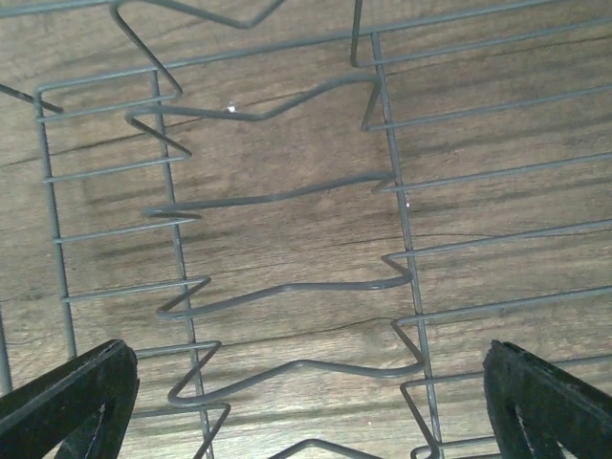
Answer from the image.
Could you estimate how far the spot at <448, 315> is from the camera? Answer in inches. -> 7.6 inches.
How far is the spot at <247, 89> from where the picture was taken? Answer in inches. -> 7.7 inches.
How much distance lies between the spot at <247, 89> and the spot at <585, 25>, point to point? Answer in inches. -> 6.9 inches.
How far does the spot at <109, 239> lie from the point of view of this shot? Answer in inches. -> 7.9 inches.
